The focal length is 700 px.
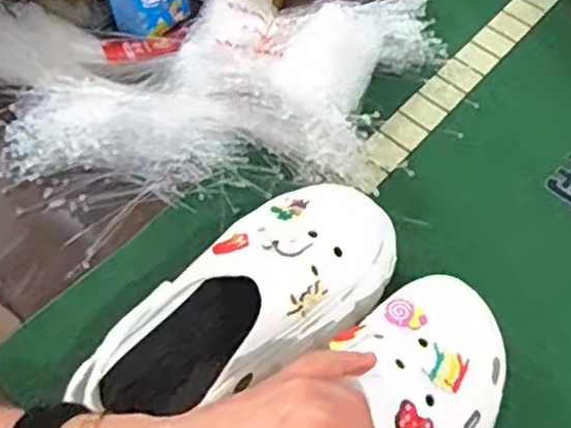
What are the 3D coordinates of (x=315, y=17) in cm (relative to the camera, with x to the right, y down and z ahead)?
(3.0, -18.9, 65.4)

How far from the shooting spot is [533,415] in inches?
20.49

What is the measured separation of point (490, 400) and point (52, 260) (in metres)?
0.35

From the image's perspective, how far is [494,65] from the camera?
0.68 meters

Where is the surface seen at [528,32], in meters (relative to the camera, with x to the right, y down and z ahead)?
(0.260, -0.194, 0.706)

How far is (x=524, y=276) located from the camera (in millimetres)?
570

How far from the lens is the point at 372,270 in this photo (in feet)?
1.68

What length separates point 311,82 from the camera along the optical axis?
631 mm

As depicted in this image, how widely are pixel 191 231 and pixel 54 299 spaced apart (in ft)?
0.37

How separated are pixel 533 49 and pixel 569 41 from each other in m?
0.04

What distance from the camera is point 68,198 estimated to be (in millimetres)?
623

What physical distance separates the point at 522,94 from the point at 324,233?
293 millimetres

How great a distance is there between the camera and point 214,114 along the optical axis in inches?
24.66

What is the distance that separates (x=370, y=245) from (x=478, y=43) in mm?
301

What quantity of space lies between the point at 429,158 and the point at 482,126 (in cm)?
6.5

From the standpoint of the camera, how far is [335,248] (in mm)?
493

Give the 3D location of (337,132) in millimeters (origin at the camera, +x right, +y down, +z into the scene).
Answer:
(45, -70, 593)

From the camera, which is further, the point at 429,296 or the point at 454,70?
the point at 454,70

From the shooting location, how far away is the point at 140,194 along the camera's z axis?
0.62 metres
